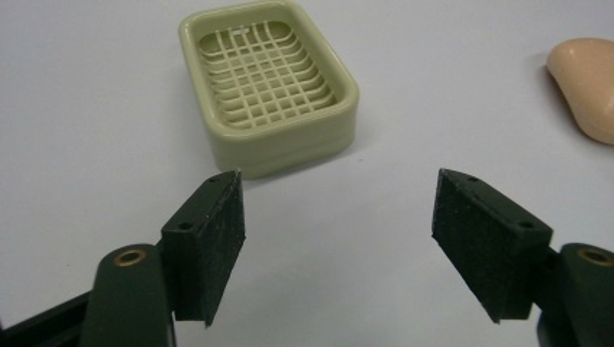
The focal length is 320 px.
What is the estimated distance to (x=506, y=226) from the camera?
0.069 meters

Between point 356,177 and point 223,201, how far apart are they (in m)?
0.105

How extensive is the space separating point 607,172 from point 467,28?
0.151m

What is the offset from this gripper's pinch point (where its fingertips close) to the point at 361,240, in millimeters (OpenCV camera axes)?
(17, 25, 40)

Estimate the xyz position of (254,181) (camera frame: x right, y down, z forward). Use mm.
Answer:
(-29, 4, 172)

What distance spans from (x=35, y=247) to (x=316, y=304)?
0.443ft

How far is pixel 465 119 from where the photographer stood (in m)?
0.201

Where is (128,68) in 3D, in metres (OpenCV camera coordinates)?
(-0.129, -0.076, 0.224)

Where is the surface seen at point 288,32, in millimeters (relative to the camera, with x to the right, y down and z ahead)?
(-13, -100, 221)

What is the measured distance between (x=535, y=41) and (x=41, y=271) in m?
0.358

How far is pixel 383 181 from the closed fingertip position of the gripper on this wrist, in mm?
68

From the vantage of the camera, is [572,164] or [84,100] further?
[84,100]

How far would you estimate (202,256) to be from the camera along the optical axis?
0.225 ft

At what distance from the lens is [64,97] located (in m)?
0.206

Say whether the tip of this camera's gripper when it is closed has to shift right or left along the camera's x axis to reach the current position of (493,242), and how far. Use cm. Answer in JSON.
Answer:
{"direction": "right", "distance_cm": 3.4}

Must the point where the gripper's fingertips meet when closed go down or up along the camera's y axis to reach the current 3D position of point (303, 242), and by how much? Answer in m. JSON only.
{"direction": "down", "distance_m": 0.026}

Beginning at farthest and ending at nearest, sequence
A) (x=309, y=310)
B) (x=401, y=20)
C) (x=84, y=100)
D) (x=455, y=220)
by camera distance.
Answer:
(x=401, y=20)
(x=84, y=100)
(x=309, y=310)
(x=455, y=220)

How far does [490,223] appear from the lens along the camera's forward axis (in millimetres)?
74

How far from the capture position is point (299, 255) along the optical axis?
0.488 feet

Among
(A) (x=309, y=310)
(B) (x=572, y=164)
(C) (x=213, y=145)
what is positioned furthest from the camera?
(B) (x=572, y=164)

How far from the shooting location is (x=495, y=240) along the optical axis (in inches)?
2.85

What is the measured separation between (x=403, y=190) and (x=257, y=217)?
3.12 inches

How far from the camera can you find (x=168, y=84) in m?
0.215

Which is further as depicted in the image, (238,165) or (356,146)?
(356,146)

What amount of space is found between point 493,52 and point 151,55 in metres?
0.261

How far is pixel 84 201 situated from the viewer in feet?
0.533

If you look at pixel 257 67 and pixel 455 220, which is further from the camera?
pixel 257 67
